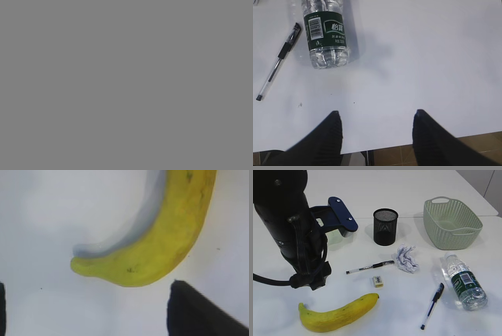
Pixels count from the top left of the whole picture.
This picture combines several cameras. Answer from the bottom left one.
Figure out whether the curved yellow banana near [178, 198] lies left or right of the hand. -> Right
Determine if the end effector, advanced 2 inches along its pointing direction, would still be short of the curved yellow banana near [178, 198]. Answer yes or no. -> Yes
